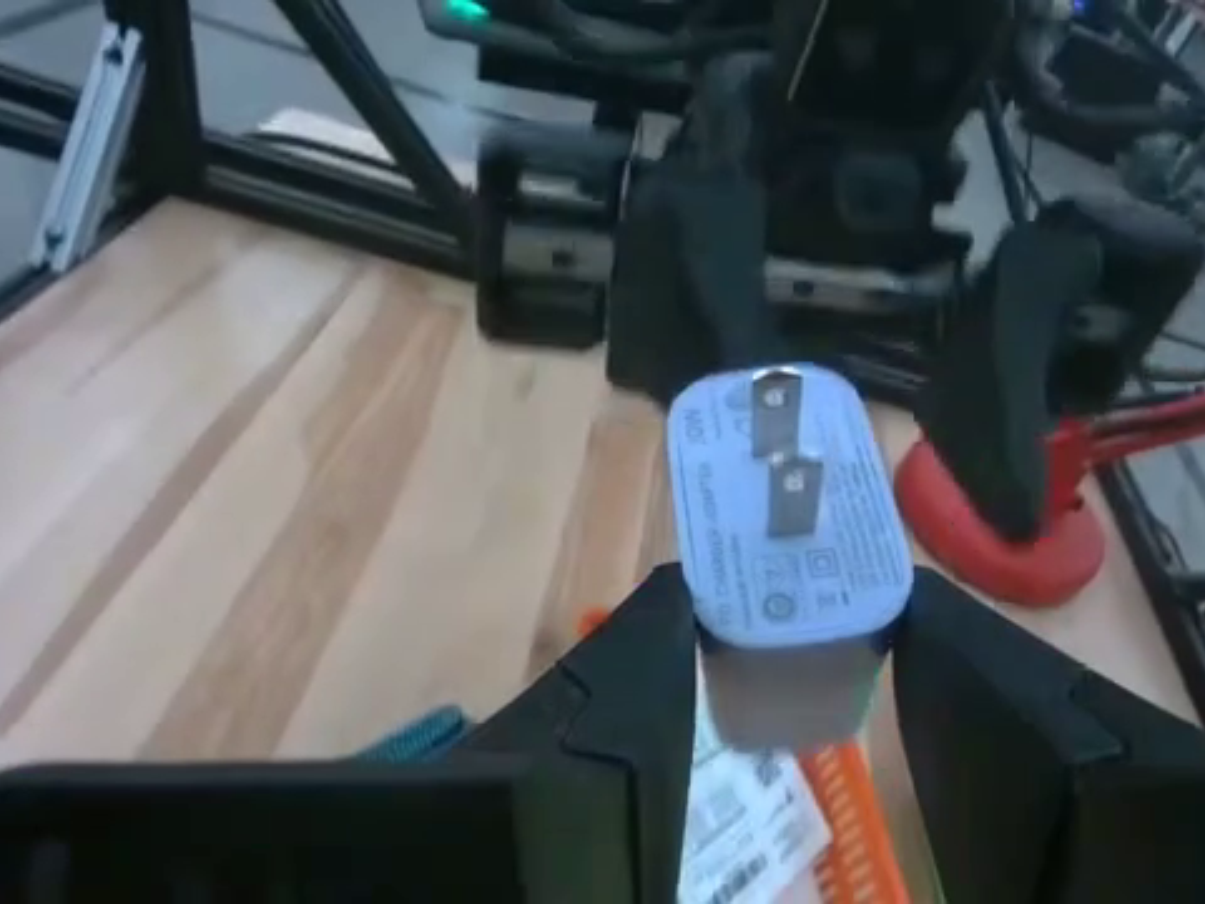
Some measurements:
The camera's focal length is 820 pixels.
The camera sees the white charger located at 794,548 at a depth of 102 mm.
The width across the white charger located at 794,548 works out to 27 mm.
